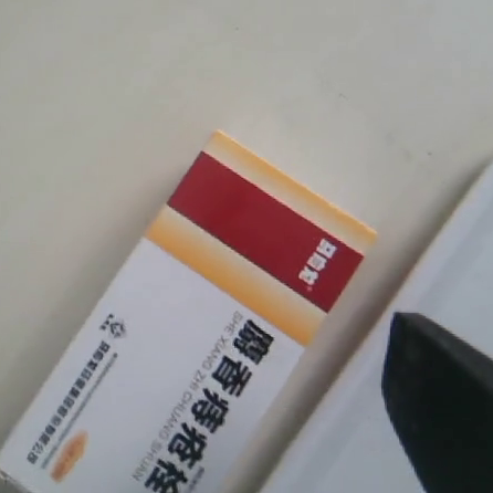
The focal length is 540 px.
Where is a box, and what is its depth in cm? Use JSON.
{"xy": [158, 394], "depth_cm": 16.0}
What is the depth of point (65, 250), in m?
0.200
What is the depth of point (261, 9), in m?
0.206
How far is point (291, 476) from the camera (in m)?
0.179
